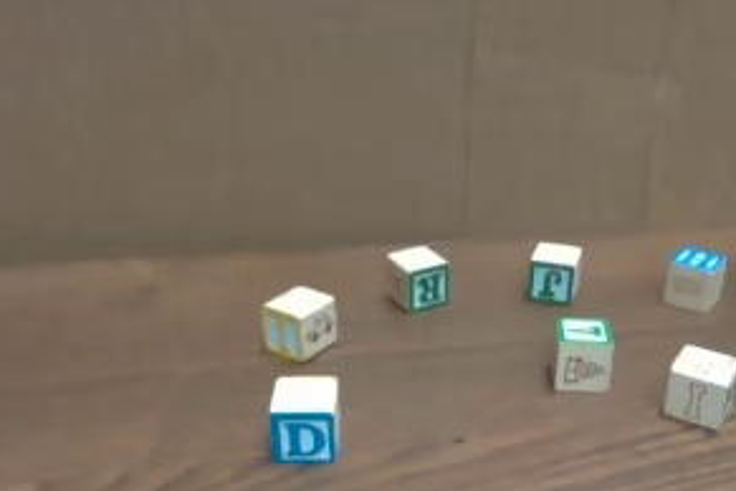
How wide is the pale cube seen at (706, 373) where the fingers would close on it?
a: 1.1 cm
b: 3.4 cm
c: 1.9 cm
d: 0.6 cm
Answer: b
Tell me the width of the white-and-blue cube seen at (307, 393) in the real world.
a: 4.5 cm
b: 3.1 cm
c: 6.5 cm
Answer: b
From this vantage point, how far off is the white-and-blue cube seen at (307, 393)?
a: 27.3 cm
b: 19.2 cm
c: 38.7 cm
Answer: c
